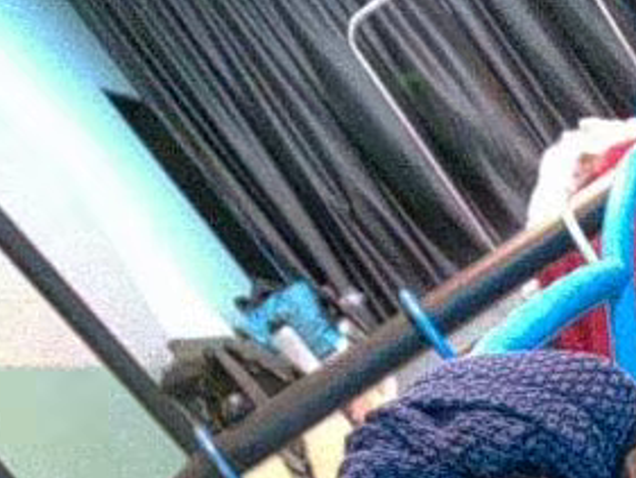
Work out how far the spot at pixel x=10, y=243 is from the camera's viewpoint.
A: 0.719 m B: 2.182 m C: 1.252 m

A

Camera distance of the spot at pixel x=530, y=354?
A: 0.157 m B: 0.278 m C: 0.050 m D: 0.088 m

D

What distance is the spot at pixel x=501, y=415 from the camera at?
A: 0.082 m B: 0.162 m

A

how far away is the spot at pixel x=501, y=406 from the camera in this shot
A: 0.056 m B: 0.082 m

B

